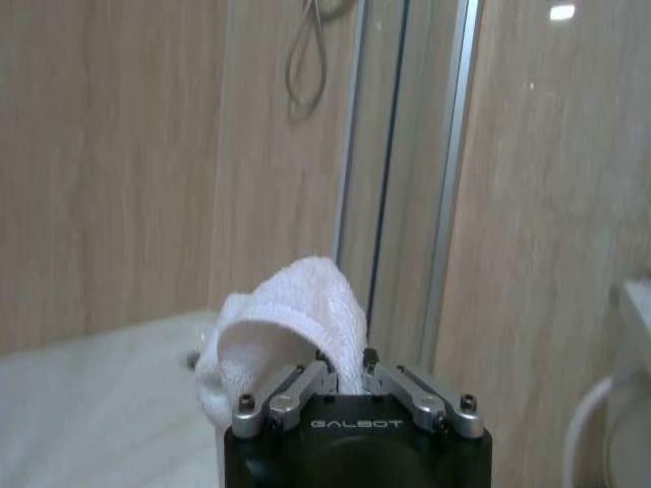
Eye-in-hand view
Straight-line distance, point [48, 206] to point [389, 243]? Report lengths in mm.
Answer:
832 millimeters
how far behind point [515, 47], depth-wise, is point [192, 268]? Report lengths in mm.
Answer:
459 millimeters
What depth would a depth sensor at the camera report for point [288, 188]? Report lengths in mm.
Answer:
999 millimeters
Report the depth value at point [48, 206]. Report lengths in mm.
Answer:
798 millimeters
